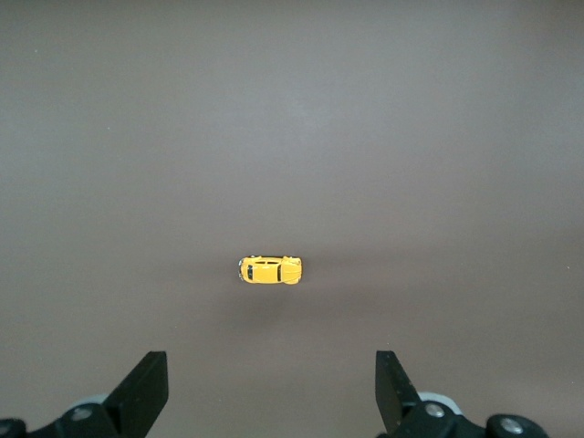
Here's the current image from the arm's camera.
Input: After going 98 centimetres forward, am I still short of the yellow beetle car at (x=266, y=269)?
Options: No | Yes
Output: No
Input: What is the lateral distance, with direction, from the gripper tips to the yellow beetle car at (x=266, y=269)?
Options: left by 4 centimetres | right by 4 centimetres
Output: left by 4 centimetres
